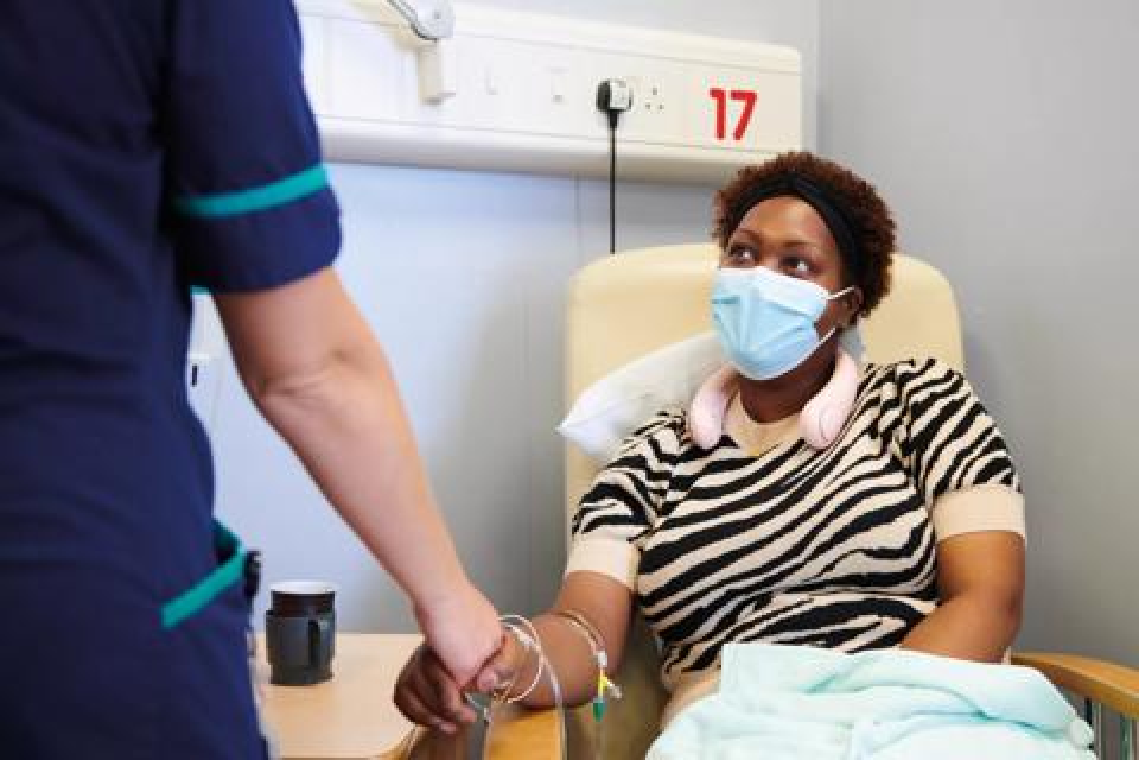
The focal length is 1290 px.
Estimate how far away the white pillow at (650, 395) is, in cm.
186.7
